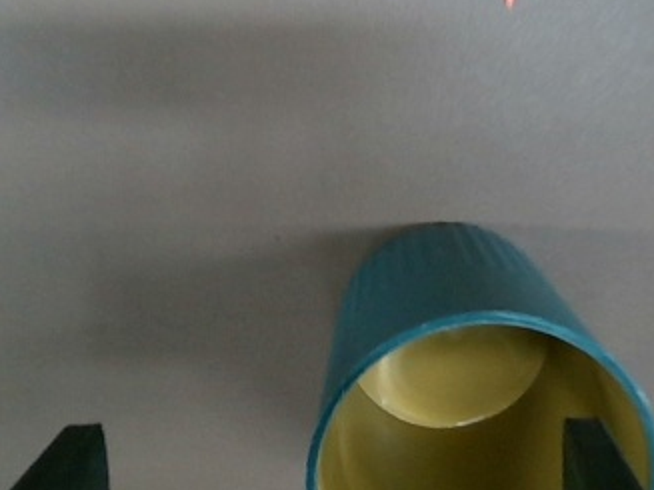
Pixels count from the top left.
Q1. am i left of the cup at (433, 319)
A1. Yes

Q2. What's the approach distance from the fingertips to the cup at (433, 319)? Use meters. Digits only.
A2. 0.014

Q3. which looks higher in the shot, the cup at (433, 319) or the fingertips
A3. The cup at (433, 319)

